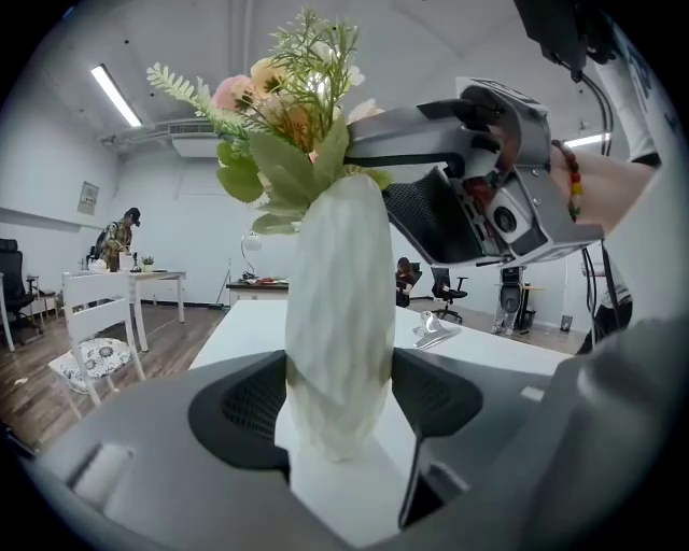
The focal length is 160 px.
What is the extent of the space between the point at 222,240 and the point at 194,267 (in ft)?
2.368

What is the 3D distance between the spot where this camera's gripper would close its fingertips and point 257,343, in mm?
254

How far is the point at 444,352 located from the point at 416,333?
0.105m

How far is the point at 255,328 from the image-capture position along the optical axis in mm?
347

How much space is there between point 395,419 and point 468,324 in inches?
131.65

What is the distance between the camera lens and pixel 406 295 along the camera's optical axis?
2364mm

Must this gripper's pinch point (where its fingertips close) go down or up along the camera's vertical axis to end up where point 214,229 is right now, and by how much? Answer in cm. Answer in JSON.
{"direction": "up", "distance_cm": 84.6}

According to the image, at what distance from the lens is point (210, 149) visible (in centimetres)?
188.3

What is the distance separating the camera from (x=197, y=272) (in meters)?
2.372

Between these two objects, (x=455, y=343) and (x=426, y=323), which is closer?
(x=455, y=343)

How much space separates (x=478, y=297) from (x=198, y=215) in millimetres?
6276

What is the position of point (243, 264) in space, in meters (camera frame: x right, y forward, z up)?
(-1.810, 2.727, 0.173)

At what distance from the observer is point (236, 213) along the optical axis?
2592 mm

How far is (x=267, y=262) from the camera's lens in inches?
113.06

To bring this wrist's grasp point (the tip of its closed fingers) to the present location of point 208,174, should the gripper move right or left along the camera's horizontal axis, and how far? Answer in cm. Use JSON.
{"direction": "left", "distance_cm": 253.4}

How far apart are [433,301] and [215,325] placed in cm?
481.9

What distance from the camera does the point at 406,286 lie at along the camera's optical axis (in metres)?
2.370

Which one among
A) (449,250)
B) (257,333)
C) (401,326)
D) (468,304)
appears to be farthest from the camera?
(468,304)

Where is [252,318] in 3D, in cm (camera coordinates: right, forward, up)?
(-25.3, 41.7, -12.6)

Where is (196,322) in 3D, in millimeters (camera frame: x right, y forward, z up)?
(-2116, 1843, -709)

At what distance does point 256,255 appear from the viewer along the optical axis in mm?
2773

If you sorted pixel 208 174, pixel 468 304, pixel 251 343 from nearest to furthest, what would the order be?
pixel 251 343, pixel 208 174, pixel 468 304

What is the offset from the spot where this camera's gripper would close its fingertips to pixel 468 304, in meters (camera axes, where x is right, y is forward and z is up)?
(3.232, 3.422, -0.730)

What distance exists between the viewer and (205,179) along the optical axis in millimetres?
2251

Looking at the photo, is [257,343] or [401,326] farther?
[401,326]

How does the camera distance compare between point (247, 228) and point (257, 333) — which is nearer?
point (257, 333)

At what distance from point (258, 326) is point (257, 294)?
758 millimetres
